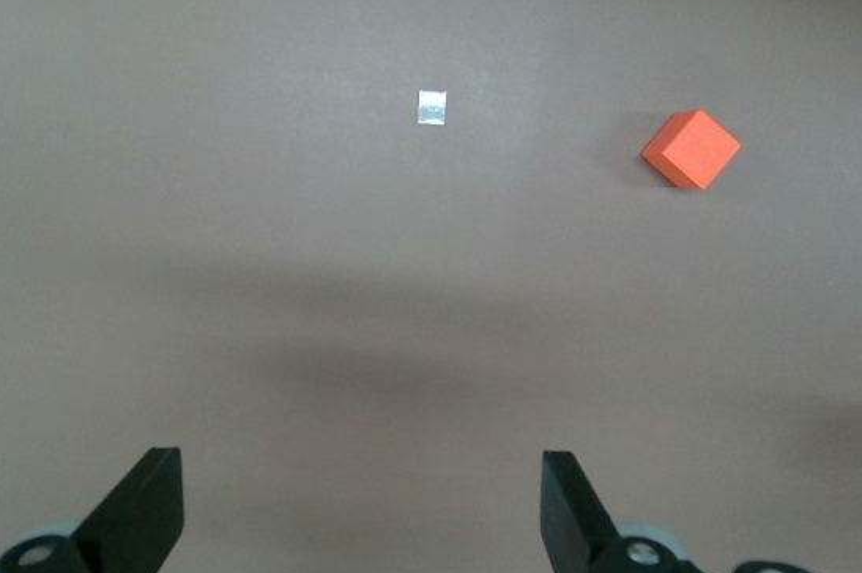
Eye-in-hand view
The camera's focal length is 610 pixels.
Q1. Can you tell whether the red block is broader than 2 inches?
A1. Yes

